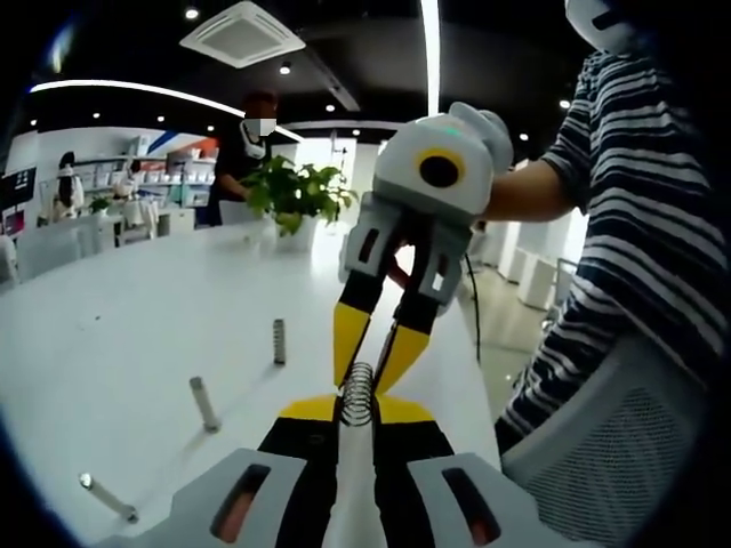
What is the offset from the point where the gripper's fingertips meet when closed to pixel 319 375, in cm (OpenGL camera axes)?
(-5.1, -4.4, -14.2)

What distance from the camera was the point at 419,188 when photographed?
5.51 inches

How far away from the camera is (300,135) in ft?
16.20

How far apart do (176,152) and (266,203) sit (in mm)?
3415

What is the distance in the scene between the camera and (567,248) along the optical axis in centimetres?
306.8

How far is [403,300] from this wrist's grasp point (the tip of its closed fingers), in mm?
63

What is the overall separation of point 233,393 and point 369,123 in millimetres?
5342

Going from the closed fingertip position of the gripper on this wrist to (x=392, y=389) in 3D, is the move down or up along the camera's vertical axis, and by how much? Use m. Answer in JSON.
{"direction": "down", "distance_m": 0.059}

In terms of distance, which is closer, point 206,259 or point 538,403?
point 538,403

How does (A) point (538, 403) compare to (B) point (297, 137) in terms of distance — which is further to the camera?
(B) point (297, 137)

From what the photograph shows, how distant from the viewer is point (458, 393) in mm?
248

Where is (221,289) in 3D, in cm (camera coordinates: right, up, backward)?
(-28.3, -1.0, -42.9)

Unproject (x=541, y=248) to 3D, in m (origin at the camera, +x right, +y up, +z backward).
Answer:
(3.453, 0.688, -3.660)

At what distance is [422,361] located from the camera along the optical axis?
30.6 centimetres

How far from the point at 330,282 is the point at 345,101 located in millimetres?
4549

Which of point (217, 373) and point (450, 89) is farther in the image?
point (450, 89)

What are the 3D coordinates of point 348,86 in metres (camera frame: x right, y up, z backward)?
(-0.215, 3.372, -3.099)

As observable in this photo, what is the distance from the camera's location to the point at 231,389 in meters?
0.21

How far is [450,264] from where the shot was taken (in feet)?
0.51

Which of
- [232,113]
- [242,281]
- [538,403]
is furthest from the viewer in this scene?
[232,113]

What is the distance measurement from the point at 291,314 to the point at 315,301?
0.07 metres

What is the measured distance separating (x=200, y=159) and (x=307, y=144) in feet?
8.28

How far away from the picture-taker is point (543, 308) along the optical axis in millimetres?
2940

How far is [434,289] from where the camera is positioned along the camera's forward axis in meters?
0.15

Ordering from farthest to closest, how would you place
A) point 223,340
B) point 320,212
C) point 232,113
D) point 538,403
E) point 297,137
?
point 297,137, point 232,113, point 320,212, point 223,340, point 538,403

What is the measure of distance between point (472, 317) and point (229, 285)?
8.344 ft

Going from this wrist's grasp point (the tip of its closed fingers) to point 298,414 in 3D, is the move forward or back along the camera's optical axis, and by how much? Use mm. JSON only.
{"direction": "back", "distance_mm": 29}
